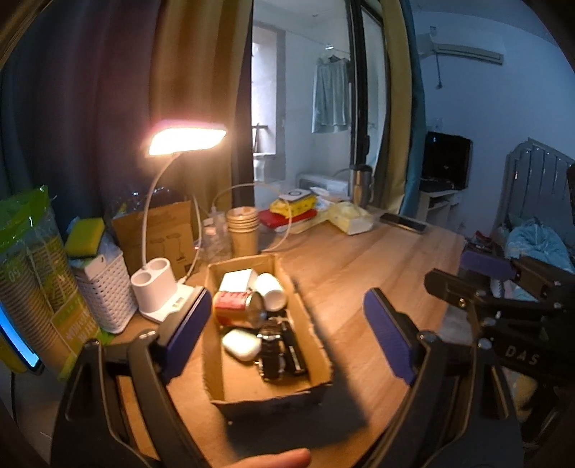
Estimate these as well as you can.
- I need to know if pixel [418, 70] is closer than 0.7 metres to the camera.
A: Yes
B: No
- B: No
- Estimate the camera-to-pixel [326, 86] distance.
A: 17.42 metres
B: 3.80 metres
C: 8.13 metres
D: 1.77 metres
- D: 1.77 metres
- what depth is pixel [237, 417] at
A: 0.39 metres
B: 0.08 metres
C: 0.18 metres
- C: 0.18 metres
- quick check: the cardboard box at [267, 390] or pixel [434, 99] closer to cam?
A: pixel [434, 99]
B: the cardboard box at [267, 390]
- B: the cardboard box at [267, 390]
